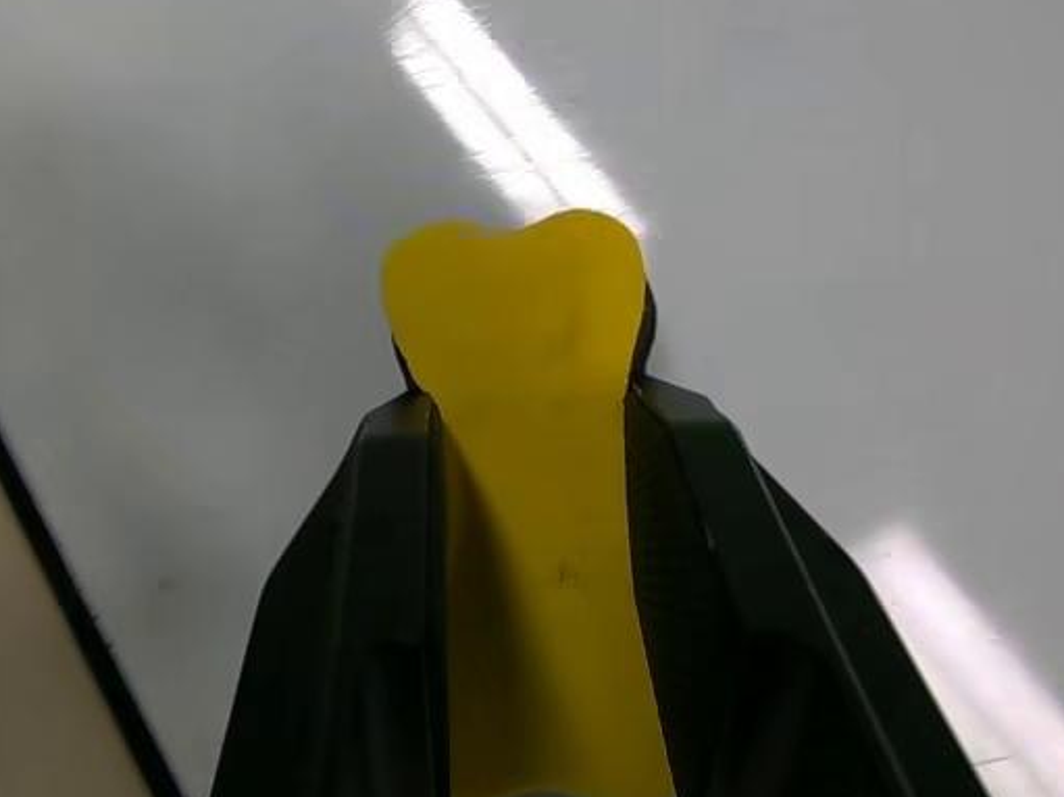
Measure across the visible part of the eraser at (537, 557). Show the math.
Physical size ≈ 6.3 cm
Edges: (510, 230), (558, 792)
Apparent size = √((558 - 510)² + (792 - 230)²) = 564 px
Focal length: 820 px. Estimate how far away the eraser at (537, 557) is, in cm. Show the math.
Depth = focal length × physical size / apparent size = 820 × 6.3 / 564 = 9.2 cm
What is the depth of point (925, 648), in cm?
9.8
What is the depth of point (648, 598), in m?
0.083
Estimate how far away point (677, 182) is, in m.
0.113
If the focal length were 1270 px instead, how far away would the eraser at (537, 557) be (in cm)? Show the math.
Depth = focal length × physical size / apparent size = 1270 × 6.3 / 564 = 14.2 cm
